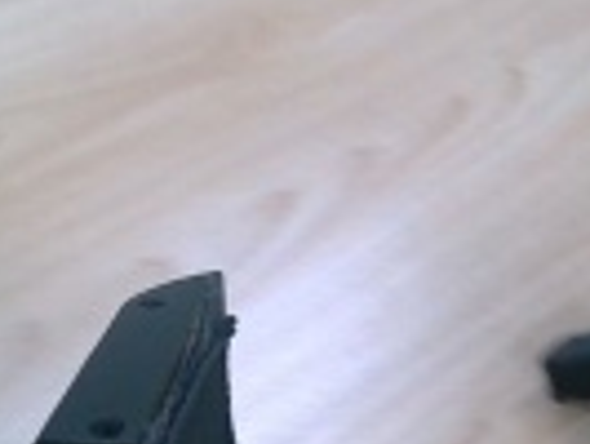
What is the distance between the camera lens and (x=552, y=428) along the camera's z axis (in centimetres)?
28.8

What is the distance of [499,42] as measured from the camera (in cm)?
38.4

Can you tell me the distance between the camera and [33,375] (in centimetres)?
25.7

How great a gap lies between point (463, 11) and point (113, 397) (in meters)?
0.334

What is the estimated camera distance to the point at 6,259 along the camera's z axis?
27.5 cm

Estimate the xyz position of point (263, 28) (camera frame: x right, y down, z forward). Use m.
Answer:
(-0.010, -0.068, 0.354)

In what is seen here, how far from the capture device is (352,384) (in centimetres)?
28.0

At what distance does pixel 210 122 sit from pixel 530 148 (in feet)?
0.389

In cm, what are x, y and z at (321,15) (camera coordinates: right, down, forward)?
(1.0, -7.5, 36.6)

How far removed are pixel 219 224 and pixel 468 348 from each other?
0.283 ft

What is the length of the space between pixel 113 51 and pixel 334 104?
0.250 ft

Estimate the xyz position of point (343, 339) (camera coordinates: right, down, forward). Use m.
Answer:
(0.015, 0.036, 0.288)

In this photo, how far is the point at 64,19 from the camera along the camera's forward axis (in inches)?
13.10

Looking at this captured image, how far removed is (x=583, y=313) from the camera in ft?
1.043

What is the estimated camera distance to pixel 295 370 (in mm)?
278

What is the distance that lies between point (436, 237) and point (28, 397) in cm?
14.1

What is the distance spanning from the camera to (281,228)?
306 mm

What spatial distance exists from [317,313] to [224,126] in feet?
0.239
